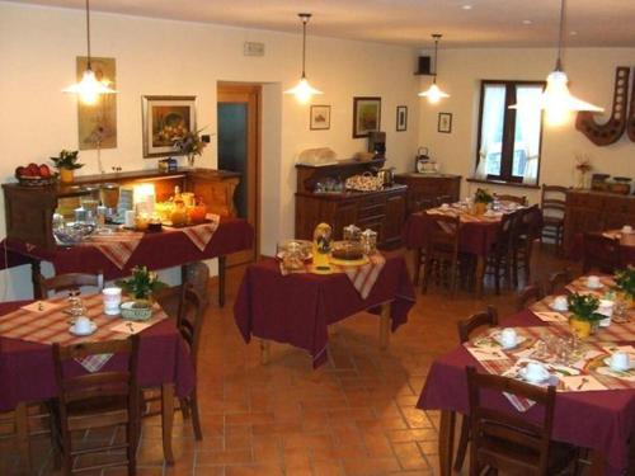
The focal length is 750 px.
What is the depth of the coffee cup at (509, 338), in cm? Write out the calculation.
Opposite edges: (509, 327), (509, 348)
Actual size ≈ 12.1 cm
Size in pixels = 348 - 327 = 21 px
Distance from the camera = focal length × actual size / size in pixels = 750 × 12.1 / 21 = 432.1 cm
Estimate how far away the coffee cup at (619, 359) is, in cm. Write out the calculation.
Opposite edges: (608, 361), (630, 361)
Actual size ≈ 12.0 cm
Size in pixels = 630 - 608 = 22 px
Distance from the camera = focal length × actual size / size in pixels = 750 × 12.0 / 22 = 409.1 cm
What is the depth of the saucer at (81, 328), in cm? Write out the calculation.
Opposite edges: (69, 327), (97, 327)
Actual size ≈ 16.0 cm
Size in pixels = 97 - 69 = 28 px
Distance from the camera = focal length × actual size / size in pixels = 750 × 16.0 / 28 = 428.6 cm
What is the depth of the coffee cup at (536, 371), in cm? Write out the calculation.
Opposite edges: (523, 374), (550, 374)
Actual size ≈ 13.9 cm
Size in pixels = 550 - 523 = 27 px
Distance from the camera = focal length × actual size / size in pixels = 750 × 13.9 / 27 = 386.1 cm
